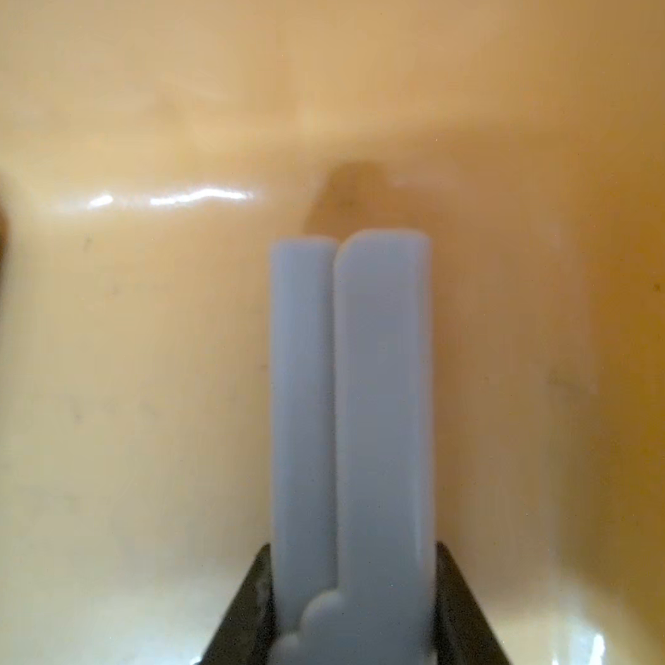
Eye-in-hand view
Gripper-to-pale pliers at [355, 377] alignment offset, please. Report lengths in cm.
left: 0.0 cm; up: 4.9 cm
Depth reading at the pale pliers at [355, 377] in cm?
around 7.0 cm
